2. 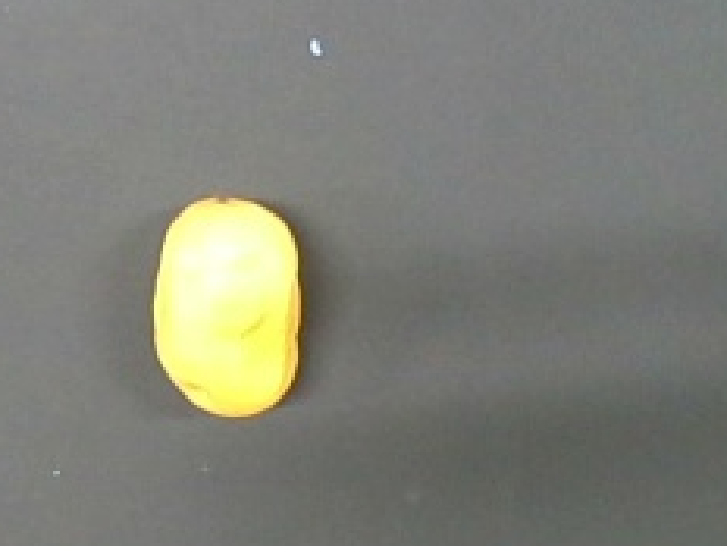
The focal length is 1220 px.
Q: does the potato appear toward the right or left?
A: left
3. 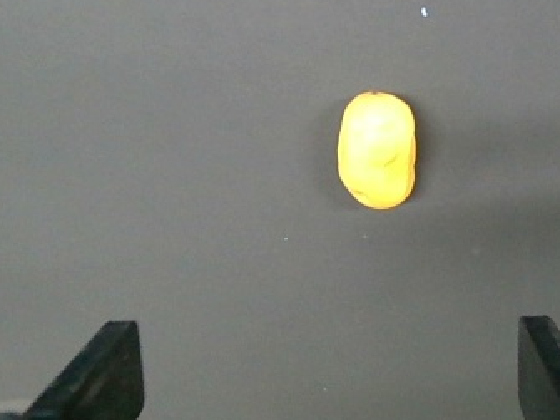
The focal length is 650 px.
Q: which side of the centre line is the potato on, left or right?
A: right
